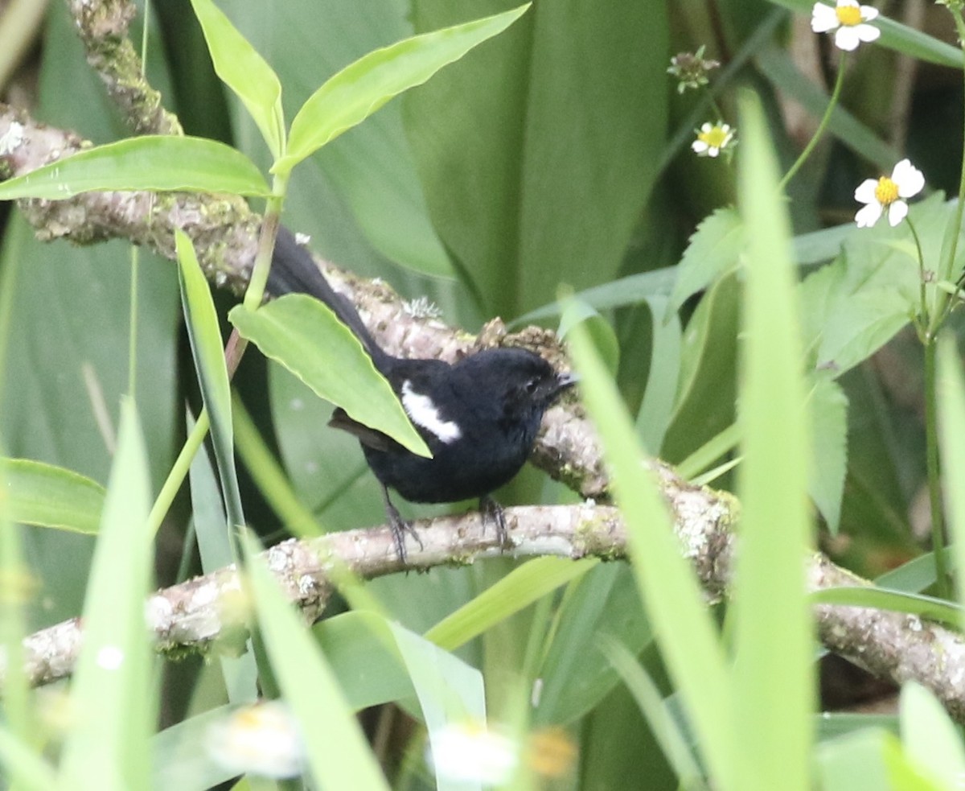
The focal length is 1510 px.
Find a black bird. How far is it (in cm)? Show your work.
Position in the image: (438, 408)
Edge pixels: (273, 260), (513, 474)
Span in pixels = √((513 - 273)² + (474 - 260)²) = 322 px
Real span ≈ 10.7 cm
Depth = focal length × real span / span in pixels = 1510 × 10.7 / 322 = 50.2 cm
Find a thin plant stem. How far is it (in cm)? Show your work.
Position in the image: (934, 467)
Edge pixels: (928, 334), (942, 597)
Span in pixels = √((942 - 928)² + (597 - 334)²) = 263 px
Real span ≈ 7.1 cm
Depth = focal length × real span / span in pixels = 1510 × 7.1 / 263 = 40.8 cm
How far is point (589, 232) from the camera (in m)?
0.55
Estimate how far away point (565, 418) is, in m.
0.47
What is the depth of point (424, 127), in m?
0.52
